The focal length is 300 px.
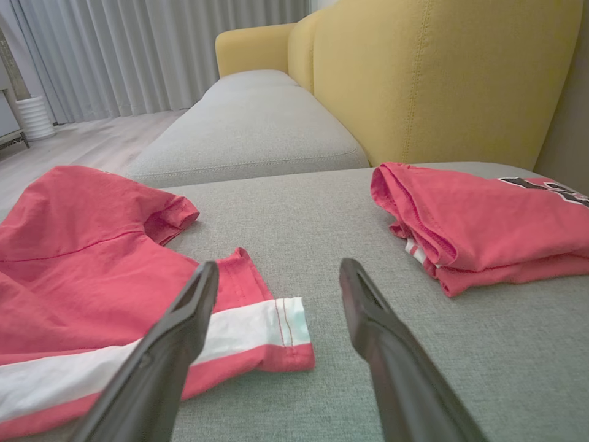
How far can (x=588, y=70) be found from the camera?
21.21 inches

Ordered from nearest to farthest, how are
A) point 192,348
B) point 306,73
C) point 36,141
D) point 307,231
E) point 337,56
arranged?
point 192,348 < point 307,231 < point 337,56 < point 306,73 < point 36,141

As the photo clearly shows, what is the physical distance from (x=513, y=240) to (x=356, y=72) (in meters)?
0.700

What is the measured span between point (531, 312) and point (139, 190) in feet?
1.037

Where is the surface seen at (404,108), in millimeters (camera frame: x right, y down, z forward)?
(204, -207, 593)

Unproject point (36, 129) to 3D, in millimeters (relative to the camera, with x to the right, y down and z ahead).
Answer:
(-2516, -898, 2804)

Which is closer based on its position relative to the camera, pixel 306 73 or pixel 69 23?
pixel 306 73

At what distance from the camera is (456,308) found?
0.675 ft

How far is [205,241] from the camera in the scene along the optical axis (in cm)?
28.1

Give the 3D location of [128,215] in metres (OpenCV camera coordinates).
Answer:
(-0.141, -0.005, 0.248)

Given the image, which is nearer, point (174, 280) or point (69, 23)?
point (174, 280)

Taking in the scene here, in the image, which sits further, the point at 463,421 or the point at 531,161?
the point at 531,161

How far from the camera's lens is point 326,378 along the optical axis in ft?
0.547

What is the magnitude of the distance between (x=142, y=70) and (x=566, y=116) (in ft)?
12.626

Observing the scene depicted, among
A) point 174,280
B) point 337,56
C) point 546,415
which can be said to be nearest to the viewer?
point 546,415

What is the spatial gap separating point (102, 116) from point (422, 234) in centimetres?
421.3

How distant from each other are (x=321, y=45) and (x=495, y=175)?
1.113 meters

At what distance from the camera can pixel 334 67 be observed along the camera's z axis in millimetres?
1055

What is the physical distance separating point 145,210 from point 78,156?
2390 millimetres

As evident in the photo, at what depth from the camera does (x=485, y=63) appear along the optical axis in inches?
21.15

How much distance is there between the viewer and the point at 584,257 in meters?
0.233

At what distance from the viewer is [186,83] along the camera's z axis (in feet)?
11.521

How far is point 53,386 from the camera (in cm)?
14.5
